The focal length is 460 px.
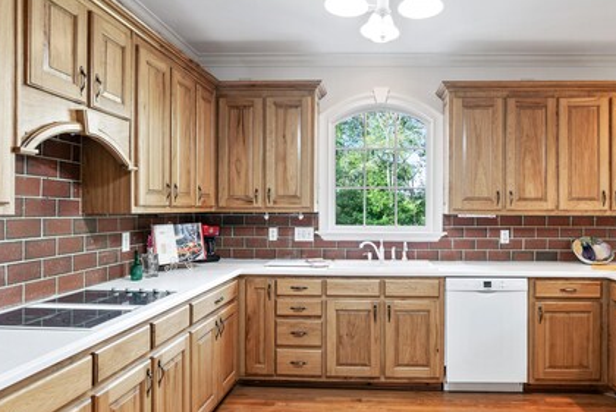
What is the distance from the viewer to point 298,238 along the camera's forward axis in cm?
399

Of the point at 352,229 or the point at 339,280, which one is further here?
the point at 352,229

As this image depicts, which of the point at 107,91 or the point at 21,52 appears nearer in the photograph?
the point at 21,52

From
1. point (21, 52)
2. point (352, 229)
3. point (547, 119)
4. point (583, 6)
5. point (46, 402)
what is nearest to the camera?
point (46, 402)

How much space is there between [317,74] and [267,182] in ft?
3.56

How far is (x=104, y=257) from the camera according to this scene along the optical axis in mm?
2892

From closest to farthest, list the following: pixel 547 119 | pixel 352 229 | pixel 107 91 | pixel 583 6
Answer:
1. pixel 107 91
2. pixel 583 6
3. pixel 547 119
4. pixel 352 229

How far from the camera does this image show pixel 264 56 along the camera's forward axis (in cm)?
398

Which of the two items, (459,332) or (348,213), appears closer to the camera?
(459,332)

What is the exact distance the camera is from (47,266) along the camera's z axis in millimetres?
2423

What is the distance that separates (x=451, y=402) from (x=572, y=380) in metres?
0.91

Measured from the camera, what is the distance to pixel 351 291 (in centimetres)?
331

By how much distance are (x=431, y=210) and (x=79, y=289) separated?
2.65m

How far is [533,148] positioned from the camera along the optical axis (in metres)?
3.40

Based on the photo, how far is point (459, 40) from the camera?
137 inches

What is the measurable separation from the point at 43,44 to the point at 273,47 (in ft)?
7.18

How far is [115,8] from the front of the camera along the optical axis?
234cm

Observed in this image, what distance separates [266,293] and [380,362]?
0.97m

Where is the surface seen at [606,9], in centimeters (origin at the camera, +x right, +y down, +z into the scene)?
(197, -129, 285)

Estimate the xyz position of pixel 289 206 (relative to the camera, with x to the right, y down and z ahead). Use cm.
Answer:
(-13, 0, 367)

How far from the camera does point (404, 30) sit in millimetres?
3308

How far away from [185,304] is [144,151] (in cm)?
88

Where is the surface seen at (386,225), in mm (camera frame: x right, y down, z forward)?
(704, 170, 3995)
